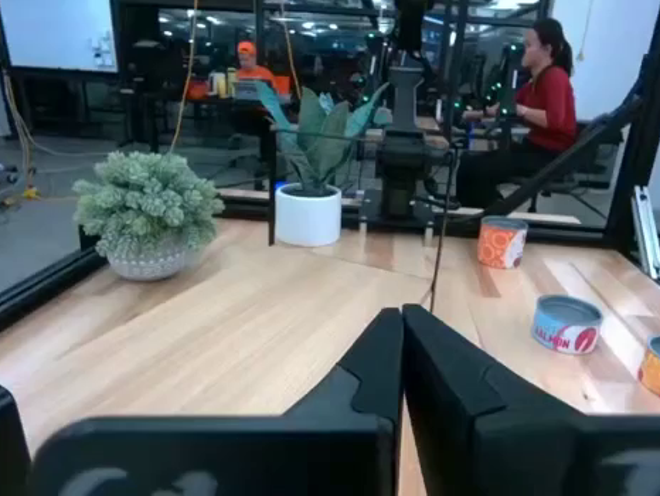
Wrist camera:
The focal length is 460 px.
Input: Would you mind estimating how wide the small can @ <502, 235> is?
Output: ~6.1 centimetres
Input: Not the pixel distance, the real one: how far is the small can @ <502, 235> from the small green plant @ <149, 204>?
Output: ~44.2 centimetres
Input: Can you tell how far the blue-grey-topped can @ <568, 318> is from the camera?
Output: ~44.8 centimetres
